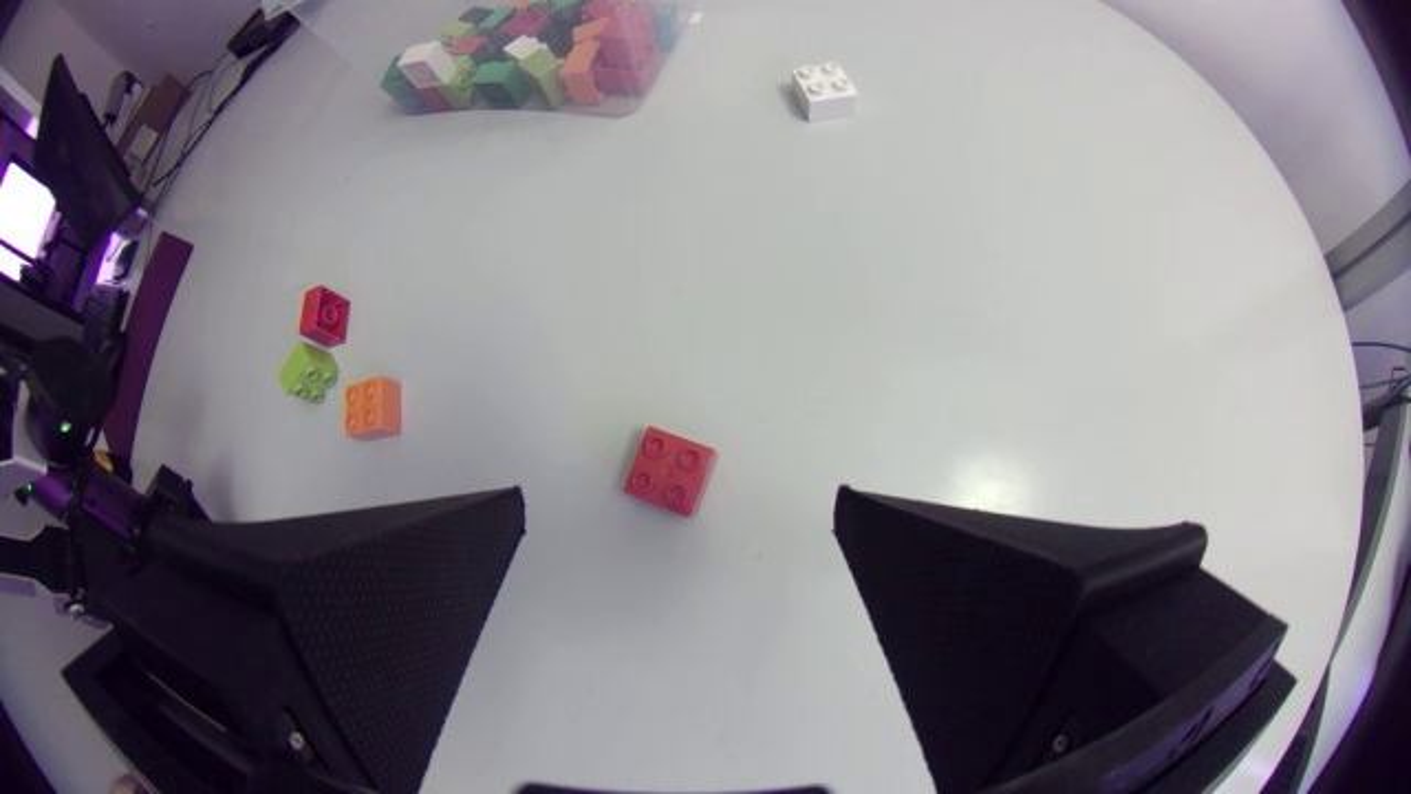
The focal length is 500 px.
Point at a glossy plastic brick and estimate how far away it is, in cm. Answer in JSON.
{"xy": [673, 464], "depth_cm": 21.4}
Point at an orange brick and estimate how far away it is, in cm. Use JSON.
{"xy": [375, 395], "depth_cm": 24.8}
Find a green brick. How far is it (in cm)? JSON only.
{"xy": [311, 367], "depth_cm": 25.4}
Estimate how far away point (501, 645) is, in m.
0.220
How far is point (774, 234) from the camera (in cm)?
25.6
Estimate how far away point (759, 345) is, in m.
0.241
